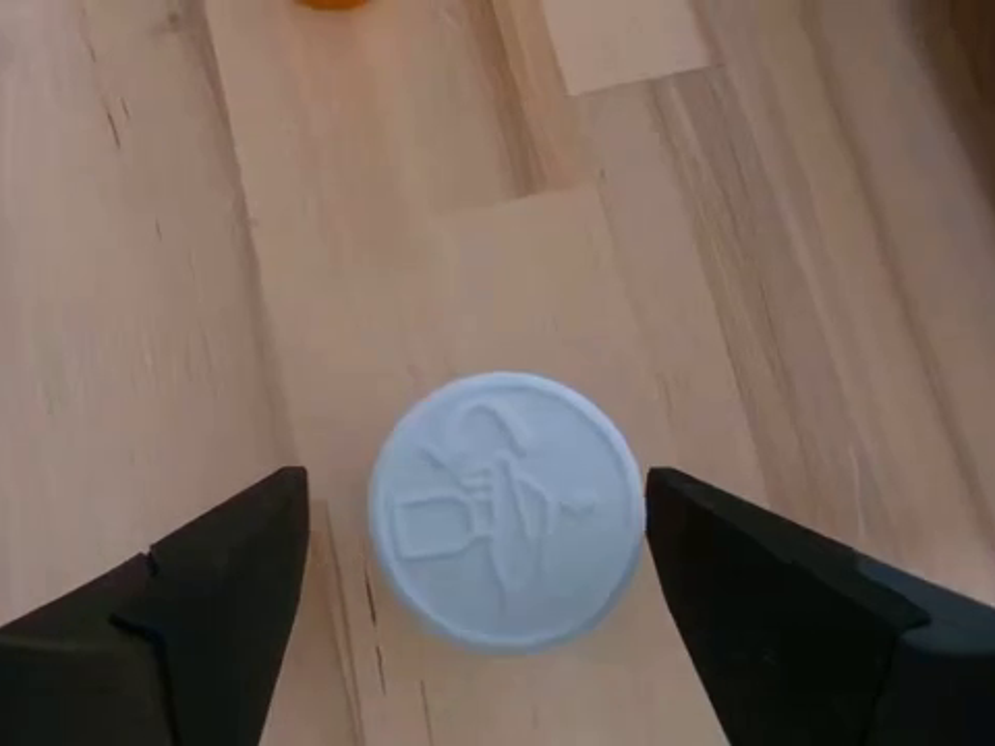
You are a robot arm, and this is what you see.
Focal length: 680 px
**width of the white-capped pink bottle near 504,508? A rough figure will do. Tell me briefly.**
That'd be about 37 millimetres.

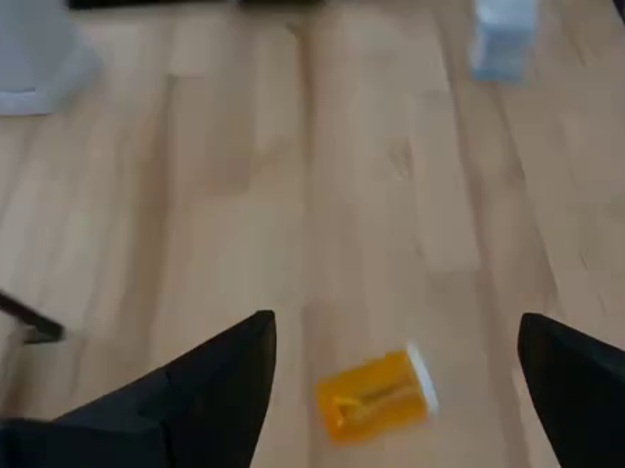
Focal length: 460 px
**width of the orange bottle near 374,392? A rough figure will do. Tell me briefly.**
That'd be about 43 millimetres.

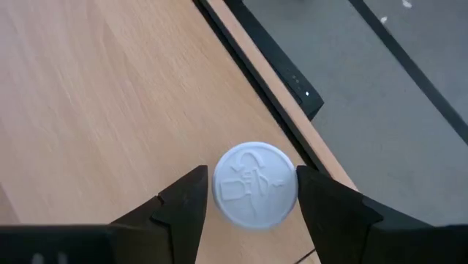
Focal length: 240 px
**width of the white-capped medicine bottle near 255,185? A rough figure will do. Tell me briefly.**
That'd be about 35 millimetres.

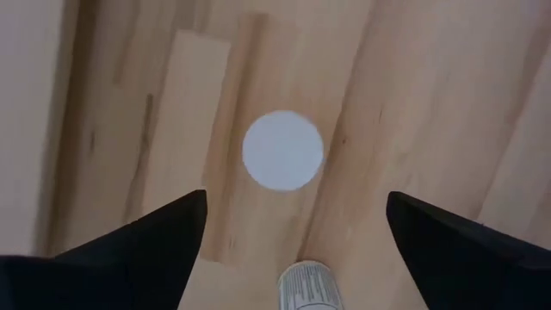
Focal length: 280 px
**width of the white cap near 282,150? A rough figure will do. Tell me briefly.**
That'd be about 45 millimetres.

